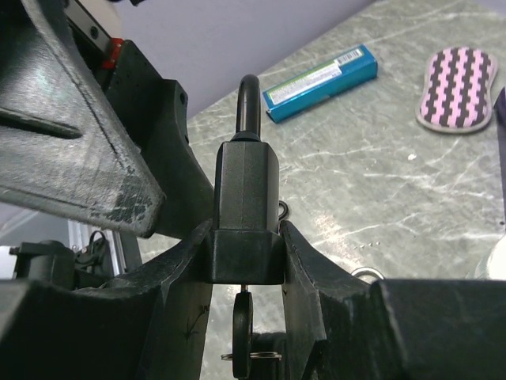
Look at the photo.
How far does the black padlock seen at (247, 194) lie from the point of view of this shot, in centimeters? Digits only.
10.3

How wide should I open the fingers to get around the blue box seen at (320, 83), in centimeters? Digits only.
5.6

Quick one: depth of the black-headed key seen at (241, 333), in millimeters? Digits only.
104

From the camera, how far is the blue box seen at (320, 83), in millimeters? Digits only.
504

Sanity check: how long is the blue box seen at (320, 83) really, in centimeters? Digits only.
19.1

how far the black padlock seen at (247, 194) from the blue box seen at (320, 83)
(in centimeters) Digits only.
44.8

